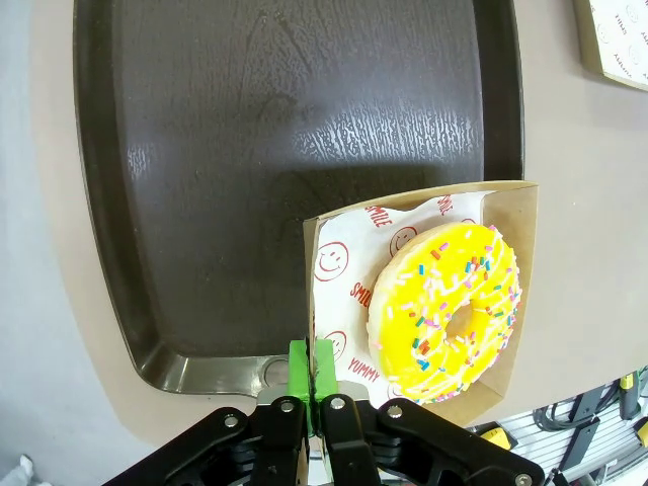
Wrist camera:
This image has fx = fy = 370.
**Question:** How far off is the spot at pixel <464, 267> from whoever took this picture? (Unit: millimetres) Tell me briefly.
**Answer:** Looks like 157 mm.

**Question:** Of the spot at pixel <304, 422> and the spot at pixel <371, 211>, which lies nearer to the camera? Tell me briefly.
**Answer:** The spot at pixel <304, 422>, I think.

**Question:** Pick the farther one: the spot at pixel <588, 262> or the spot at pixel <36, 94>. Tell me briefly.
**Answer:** Looks like the spot at pixel <588, 262>.

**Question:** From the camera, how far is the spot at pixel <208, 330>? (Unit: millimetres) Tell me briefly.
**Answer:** Looks like 267 mm.

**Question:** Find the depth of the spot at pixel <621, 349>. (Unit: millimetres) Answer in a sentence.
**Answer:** It's roughly 307 mm from the lens.

